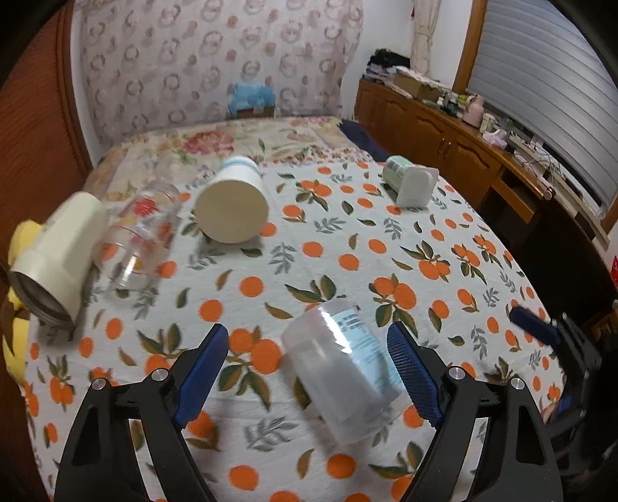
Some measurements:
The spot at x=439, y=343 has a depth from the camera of 7.3 inches.
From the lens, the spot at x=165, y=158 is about 33.0 inches away.
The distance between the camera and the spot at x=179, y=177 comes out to 29.5 inches.
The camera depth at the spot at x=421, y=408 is 2.7 inches.
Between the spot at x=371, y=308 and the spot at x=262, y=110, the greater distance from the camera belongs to the spot at x=262, y=110.
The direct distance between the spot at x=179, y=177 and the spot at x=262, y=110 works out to 46.3 inches.
